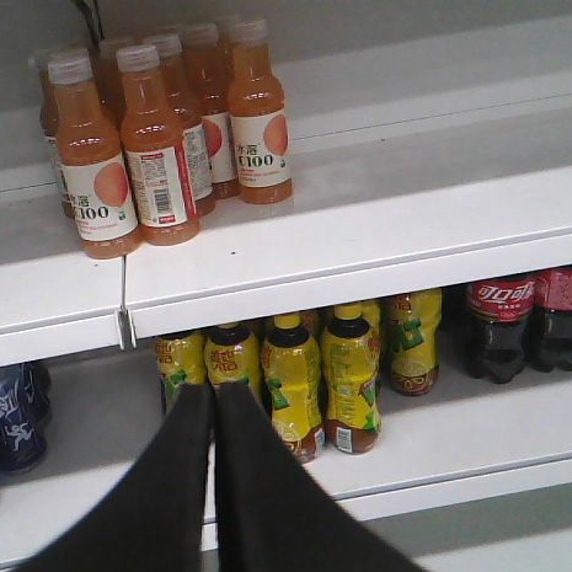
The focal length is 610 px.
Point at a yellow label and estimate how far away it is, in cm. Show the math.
Pixel: (230, 362)
Edge pixels: (206, 370), (258, 366)
Span in pixels = √((258 − 206)² + (370 − 366)²) = 52 px
True span ≈ 6.1 cm
Distance from the camera = focal length × true span / span in pixels = 610 × 6.1 / 52 = 71.6 cm
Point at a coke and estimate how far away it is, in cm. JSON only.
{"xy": [501, 301], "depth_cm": 75.8}
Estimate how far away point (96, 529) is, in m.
0.070
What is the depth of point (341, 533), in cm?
6.9
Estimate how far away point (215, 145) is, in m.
0.714
